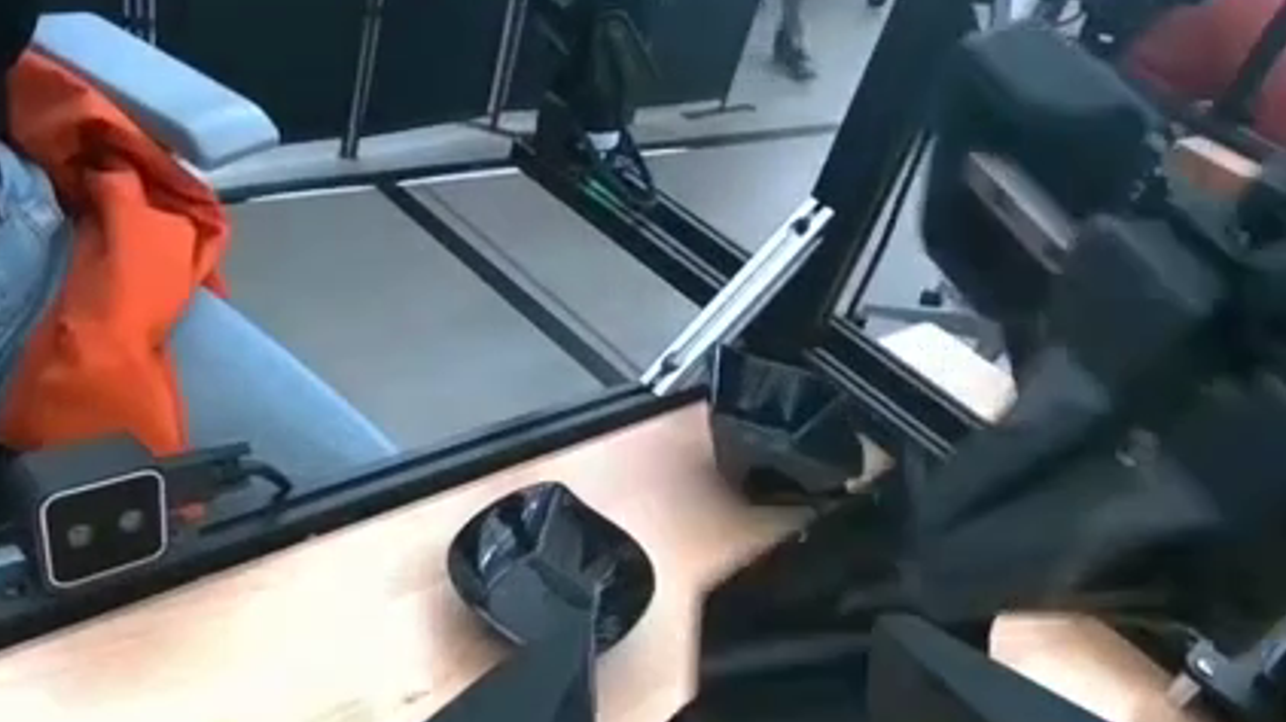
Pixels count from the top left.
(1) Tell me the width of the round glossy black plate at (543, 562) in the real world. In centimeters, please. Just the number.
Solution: 8.8
